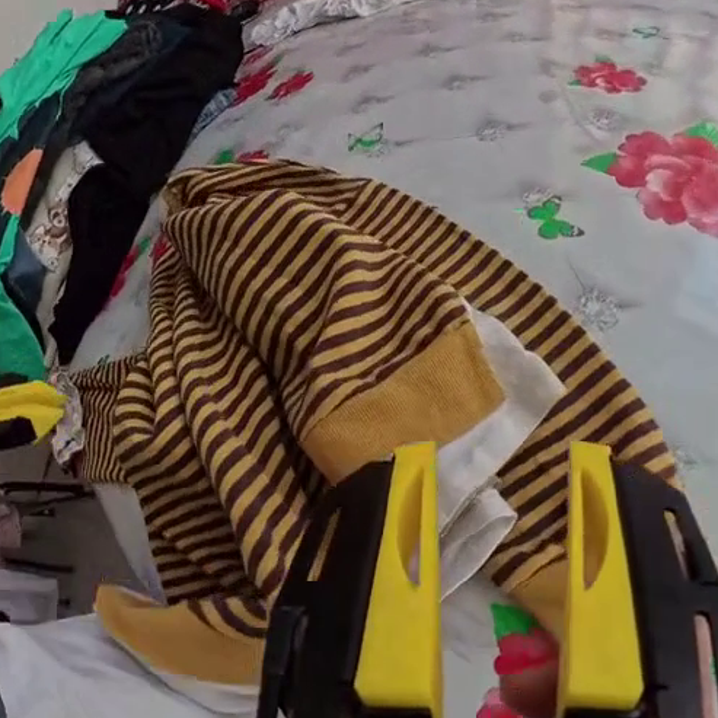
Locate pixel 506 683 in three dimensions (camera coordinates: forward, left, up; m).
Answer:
(0.171, -0.074, -0.183)

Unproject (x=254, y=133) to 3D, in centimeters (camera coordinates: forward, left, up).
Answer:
(56.5, 16.5, 32.5)

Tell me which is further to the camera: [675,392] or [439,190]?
[439,190]

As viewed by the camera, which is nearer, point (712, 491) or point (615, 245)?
point (712, 491)

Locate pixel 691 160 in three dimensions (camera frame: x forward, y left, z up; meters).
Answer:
(0.264, -0.267, 0.197)

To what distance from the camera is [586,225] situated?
0.905 ft

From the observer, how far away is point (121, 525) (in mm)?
369

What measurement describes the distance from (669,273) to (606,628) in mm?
276

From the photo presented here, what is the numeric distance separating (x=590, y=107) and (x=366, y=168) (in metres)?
0.23

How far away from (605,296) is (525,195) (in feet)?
0.38

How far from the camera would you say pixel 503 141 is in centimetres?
35.0

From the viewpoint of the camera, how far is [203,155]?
2.002ft

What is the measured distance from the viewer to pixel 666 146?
28.0cm

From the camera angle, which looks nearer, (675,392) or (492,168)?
(675,392)

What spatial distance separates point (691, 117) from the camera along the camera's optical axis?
285mm

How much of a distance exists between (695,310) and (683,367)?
4.6 cm

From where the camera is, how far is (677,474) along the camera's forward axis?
0.588 ft

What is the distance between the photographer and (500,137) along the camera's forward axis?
355mm

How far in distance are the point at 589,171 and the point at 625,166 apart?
0.109ft

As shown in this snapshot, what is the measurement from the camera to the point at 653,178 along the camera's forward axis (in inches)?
10.65

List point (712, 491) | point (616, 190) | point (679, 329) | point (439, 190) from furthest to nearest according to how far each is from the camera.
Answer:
point (439, 190), point (616, 190), point (679, 329), point (712, 491)

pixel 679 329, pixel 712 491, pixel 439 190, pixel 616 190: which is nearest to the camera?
pixel 712 491

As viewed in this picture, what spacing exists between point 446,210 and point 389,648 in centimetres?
33.5
